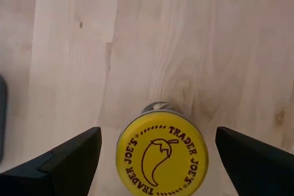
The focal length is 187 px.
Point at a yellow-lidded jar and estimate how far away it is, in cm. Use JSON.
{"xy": [162, 164], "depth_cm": 9.0}
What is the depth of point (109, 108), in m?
0.20
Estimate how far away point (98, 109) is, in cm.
20.5
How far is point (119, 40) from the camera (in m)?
0.20
